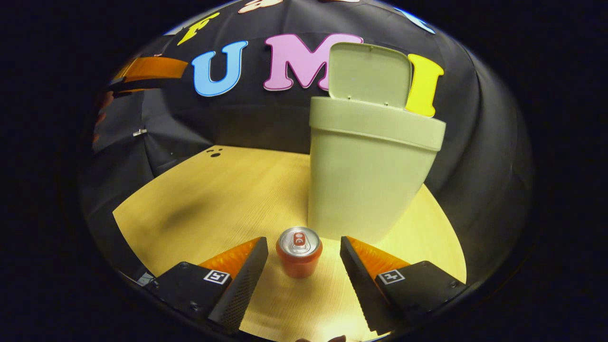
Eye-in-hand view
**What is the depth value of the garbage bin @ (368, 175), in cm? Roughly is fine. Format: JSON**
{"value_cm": 20}

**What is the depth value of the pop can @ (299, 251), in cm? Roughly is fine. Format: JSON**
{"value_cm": 16}

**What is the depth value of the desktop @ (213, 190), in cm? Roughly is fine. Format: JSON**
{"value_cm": 42}

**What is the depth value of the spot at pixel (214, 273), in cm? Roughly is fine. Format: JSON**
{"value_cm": 6}

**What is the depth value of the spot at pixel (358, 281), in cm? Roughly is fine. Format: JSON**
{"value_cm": 8}

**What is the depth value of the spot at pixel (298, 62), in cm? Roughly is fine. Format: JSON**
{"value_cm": 37}

